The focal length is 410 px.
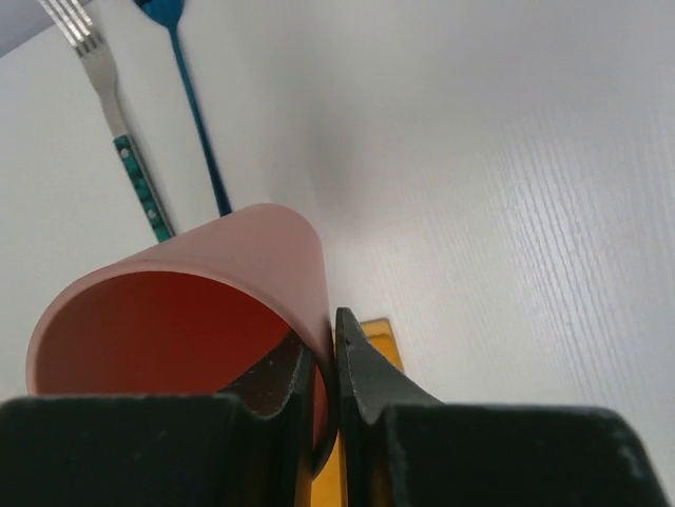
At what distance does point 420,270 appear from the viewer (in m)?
0.28

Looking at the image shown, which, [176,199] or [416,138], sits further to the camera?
[176,199]

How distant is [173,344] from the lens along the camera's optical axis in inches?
6.30

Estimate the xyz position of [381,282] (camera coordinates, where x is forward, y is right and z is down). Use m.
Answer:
(0.292, 0.031, 0.018)

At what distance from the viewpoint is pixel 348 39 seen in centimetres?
25.5

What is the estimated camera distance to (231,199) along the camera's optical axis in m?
0.30

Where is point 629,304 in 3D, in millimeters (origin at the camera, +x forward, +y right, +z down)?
(261, 186, 30)

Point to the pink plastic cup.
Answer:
(238, 248)

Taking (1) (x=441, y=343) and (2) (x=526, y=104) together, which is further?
(1) (x=441, y=343)

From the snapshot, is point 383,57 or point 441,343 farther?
point 441,343

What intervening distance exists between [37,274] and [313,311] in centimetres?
34.8

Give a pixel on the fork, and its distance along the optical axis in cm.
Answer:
[117, 143], 29.9 cm

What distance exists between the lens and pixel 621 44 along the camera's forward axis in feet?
0.74

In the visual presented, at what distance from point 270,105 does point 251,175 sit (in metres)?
0.05

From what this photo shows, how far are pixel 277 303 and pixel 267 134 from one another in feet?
0.68

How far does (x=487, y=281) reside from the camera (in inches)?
10.88

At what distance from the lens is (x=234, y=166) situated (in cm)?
29.3

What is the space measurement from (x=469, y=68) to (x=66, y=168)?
305mm

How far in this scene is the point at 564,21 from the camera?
9.05 inches
